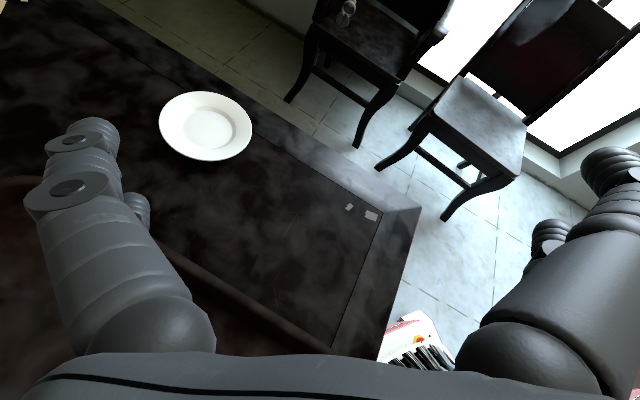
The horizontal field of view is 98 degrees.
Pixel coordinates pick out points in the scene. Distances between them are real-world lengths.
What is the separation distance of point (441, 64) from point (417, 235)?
1.19 m

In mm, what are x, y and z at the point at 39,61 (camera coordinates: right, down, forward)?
(-388, -191, 389)

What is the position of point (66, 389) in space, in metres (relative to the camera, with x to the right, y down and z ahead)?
(-0.028, 0.021, 0.031)

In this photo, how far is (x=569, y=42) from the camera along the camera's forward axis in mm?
1164

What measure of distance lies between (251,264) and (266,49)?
165.5cm

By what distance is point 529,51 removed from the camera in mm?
1229

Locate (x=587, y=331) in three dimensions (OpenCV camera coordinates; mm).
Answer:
(40, 20, 42)

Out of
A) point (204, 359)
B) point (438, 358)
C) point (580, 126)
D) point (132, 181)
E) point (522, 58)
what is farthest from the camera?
point (580, 126)

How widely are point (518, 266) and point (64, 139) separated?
1940 millimetres

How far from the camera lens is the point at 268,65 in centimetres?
162.3

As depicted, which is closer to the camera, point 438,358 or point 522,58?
point 438,358

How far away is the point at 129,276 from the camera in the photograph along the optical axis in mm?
49

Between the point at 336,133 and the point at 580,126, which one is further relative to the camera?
the point at 580,126

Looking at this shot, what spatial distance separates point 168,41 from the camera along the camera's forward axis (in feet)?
4.79

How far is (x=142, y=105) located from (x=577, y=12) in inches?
62.28

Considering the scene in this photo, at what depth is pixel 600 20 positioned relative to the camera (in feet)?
3.62

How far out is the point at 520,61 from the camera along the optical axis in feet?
4.13

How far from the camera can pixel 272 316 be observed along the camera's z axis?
0.32 meters

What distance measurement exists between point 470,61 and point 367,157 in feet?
2.13

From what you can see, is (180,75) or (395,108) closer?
(180,75)

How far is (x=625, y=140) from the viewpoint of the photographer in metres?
1.64

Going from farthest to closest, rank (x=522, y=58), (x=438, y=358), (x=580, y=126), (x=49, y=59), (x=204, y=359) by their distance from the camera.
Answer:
(x=580, y=126), (x=522, y=58), (x=438, y=358), (x=49, y=59), (x=204, y=359)

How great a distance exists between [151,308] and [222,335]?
1.029 feet
